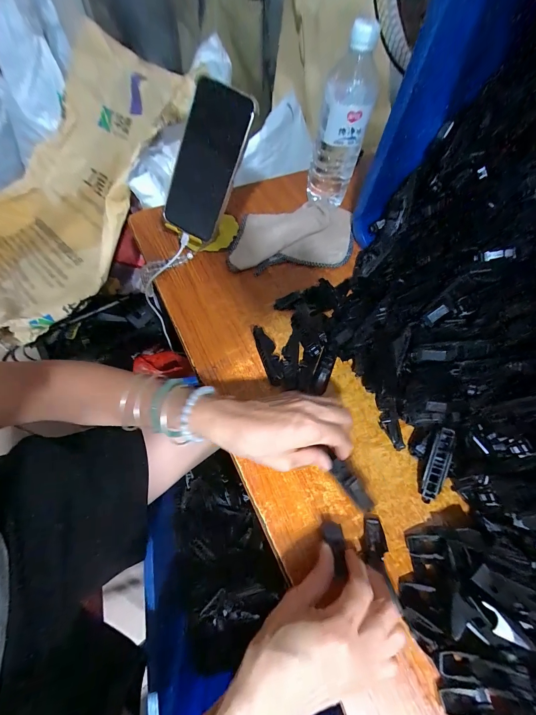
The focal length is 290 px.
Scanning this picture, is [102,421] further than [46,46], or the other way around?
[46,46]

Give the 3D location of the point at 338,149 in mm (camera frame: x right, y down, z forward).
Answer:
(102, -302, 428)

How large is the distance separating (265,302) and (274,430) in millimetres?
209

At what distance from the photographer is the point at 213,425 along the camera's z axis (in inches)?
10.27

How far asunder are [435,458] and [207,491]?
56.5 centimetres

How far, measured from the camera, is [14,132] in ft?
2.784

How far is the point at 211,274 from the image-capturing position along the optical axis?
1.391 ft

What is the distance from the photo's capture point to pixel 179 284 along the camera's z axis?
41.4cm

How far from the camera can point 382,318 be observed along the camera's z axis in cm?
34.1

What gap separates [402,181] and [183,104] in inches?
21.02

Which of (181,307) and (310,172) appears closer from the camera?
(181,307)

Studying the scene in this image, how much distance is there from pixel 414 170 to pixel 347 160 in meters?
0.100

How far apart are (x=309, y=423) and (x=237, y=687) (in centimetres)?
18.5

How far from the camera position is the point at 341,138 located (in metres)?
0.409

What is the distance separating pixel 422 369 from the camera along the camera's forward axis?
1.009 ft

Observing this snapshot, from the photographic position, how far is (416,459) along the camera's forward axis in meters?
0.324

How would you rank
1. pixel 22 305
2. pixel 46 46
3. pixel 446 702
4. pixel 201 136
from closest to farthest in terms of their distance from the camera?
pixel 446 702
pixel 201 136
pixel 22 305
pixel 46 46

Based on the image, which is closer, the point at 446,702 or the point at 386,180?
the point at 446,702

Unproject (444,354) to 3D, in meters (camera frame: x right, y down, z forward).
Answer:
(0.177, -0.003, 0.294)

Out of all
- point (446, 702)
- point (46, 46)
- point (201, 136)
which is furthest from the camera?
point (46, 46)

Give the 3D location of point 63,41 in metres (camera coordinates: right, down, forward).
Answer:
(-0.507, -0.783, 0.728)

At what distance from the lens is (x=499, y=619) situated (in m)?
0.233

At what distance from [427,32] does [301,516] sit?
1.571 feet
